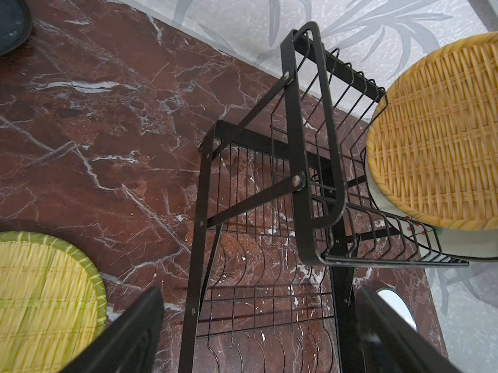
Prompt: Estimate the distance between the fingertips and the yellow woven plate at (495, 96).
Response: Around 28.1 cm

